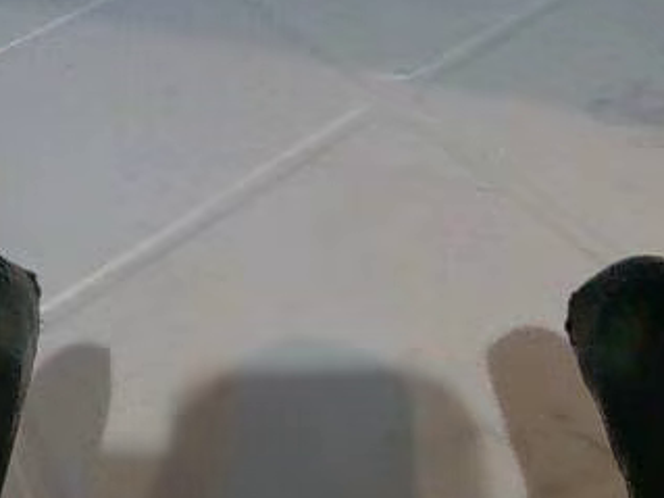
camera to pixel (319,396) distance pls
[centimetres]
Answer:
That's 14.1 cm.
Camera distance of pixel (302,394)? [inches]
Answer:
Pixel (302,394) sits about 5.6 in away.
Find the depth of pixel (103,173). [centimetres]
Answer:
19.2 cm or so.
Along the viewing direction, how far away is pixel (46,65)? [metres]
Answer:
It's 0.233 m away.
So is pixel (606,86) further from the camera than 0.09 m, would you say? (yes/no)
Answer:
Yes.
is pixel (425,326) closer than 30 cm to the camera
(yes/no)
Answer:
Yes.
